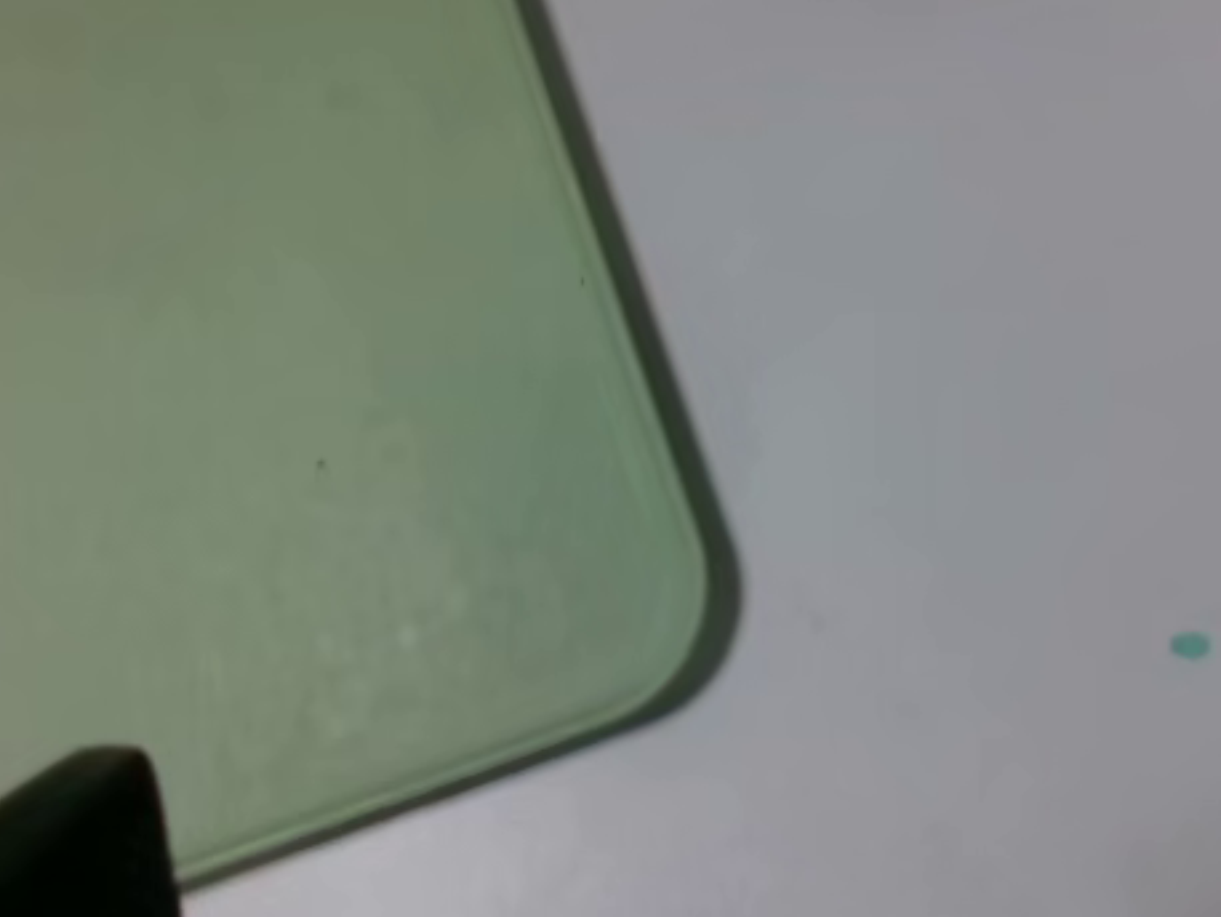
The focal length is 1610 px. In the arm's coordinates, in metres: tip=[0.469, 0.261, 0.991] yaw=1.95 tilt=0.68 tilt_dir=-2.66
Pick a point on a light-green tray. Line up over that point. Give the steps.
Light-green tray: pixel (235, 334)
Where the gripper would land: (887, 887)
Gap right in the image ~ -0.160 m
Gap up in the image ~ 0.135 m
Image right, in the arm's axes = (cos(yaw), sin(yaw)) = (cos(1.95), sin(1.95)) = (-0.370, 0.929)
Image up, in the arm's axes = (-sin(yaw), cos(yaw)) = (-0.929, -0.370)
Move = gap right * image right + gap up * image up = -0.160 * (-0.370, 0.929) + 0.135 * (-0.929, -0.370) = (-0.066, -0.199) m
Goal = tip + move = (0.469, 0.261) + (-0.066, -0.199) = (0.403, 0.062) m
Length of the move = sqrt((-0.066)**2 + (-0.199)**2) = 0.210 m
Lined up to begin with (within 0.02 m)? 0.210 >= 0.02, so no
